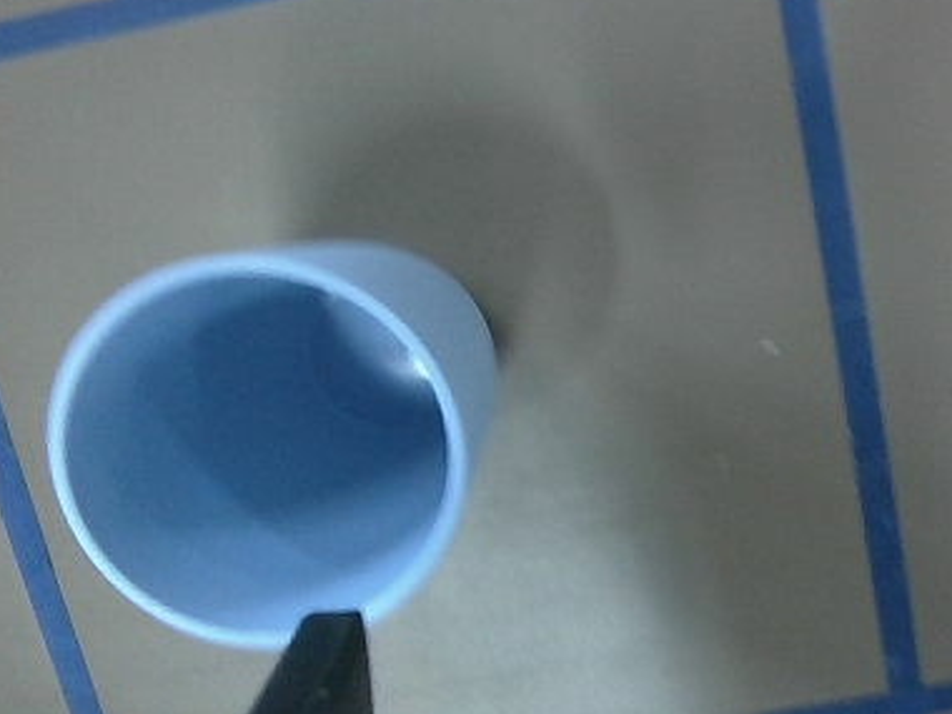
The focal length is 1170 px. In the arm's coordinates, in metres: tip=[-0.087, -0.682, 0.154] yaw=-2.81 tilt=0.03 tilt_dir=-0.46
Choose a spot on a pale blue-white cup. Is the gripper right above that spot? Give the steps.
Pale blue-white cup: at (266, 419)
Going straight down, the gripper lands at: (704, 390)
Gap right in the image ≈ -0.111 m
Gap up in the image ≈ -0.001 m
Image right, in the arm's axes = (cos(yaw), sin(yaw)) = (cos(-2.81), sin(-2.81)) = (-0.946, -0.326)
Image up, in the arm's axes = (-sin(yaw), cos(yaw)) = (0.326, -0.946)
Move = gap right × image right + gap up × image up = -0.111 × (-0.946, -0.326) + (-0.001) × (0.326, -0.946) = (0.105, 0.037) m
New position = tip + move = (-0.087, -0.682) + (0.105, 0.037) = (0.018, -0.645) m
Length of the move = √(0.105² + 0.037²) = 0.111 m
Lined up (within 0.02 m)? 0.111 ≥ 0.02, so no
